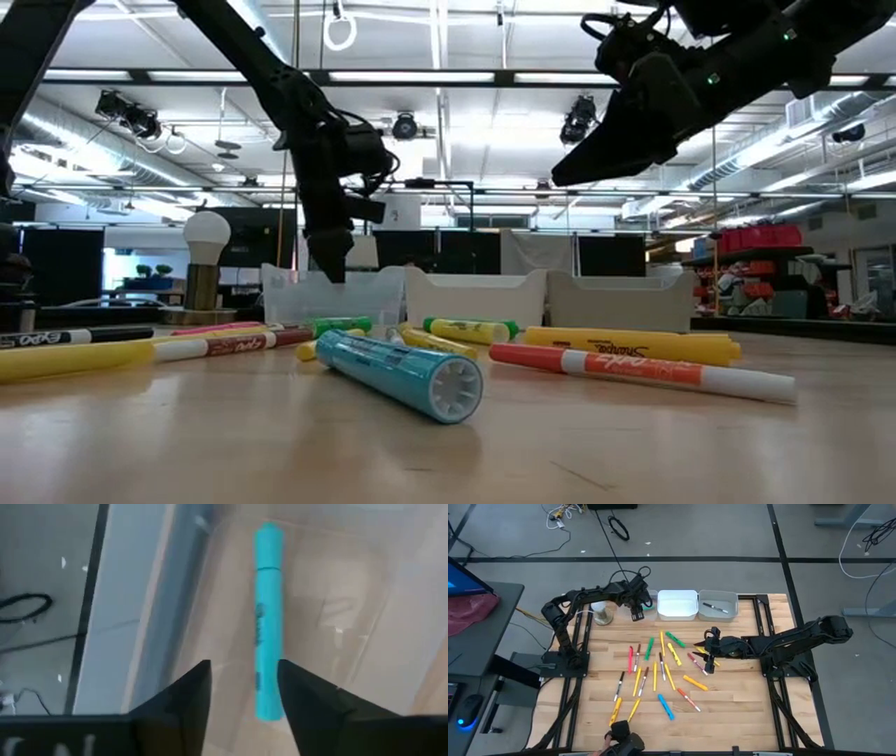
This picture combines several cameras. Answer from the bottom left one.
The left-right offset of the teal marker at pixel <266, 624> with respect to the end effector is 1.2 centimeters to the right.
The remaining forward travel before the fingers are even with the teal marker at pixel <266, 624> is 2.0 centimeters.
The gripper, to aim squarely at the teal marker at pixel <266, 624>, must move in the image up.
